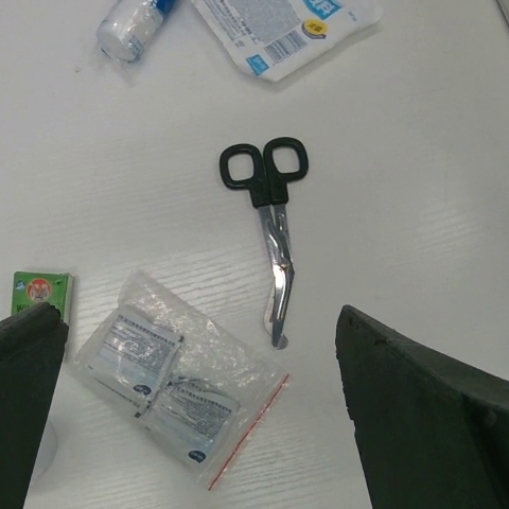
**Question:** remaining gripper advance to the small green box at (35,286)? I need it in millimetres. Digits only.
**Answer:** 89

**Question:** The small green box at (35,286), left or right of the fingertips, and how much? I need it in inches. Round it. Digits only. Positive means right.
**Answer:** -4

